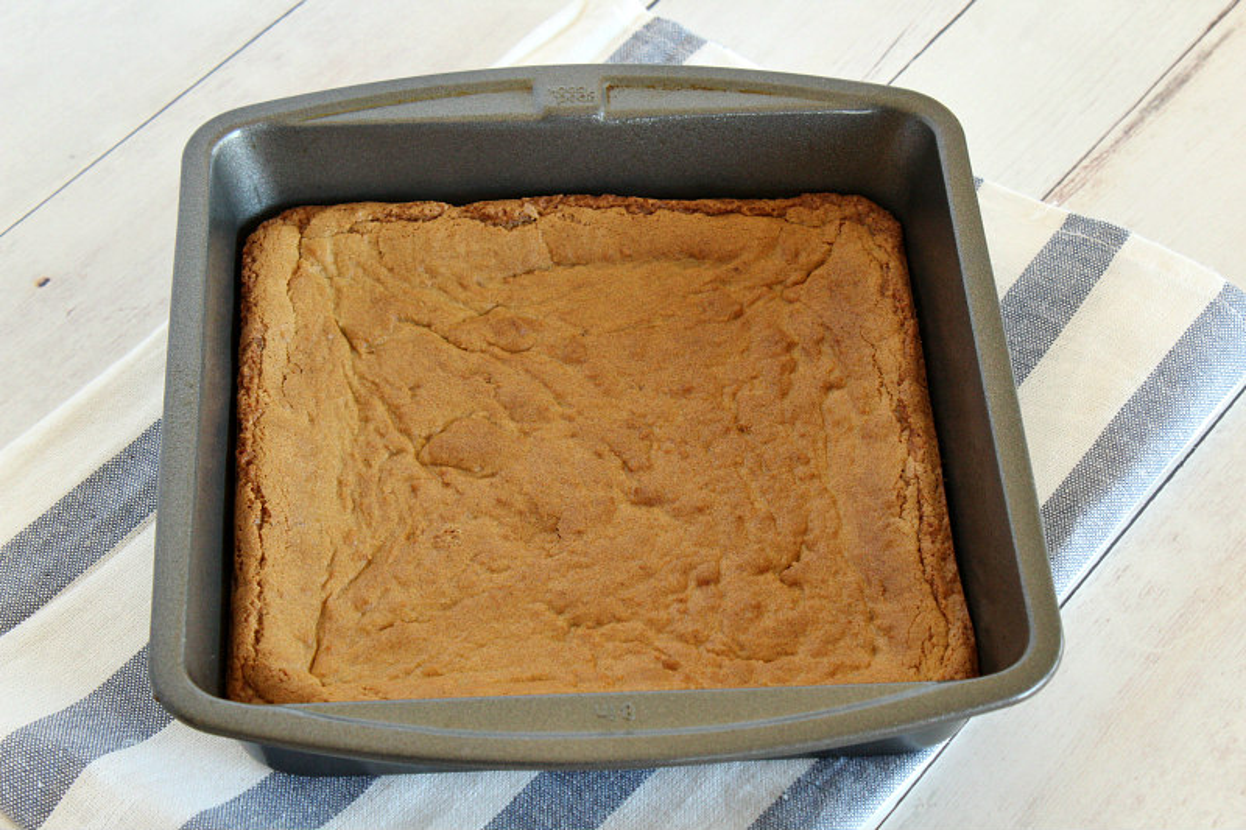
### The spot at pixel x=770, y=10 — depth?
The camera is 72.4 cm from the spot at pixel x=770, y=10.

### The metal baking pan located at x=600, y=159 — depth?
The camera is 59.1 cm from the metal baking pan located at x=600, y=159.

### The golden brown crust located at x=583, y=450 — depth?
The camera is 55.5 cm from the golden brown crust located at x=583, y=450.

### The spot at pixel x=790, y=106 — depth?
The camera is 57.9 cm from the spot at pixel x=790, y=106.

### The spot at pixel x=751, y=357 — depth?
The camera is 57.0 cm from the spot at pixel x=751, y=357.

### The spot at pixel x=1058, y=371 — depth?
The camera is 60.7 cm from the spot at pixel x=1058, y=371.

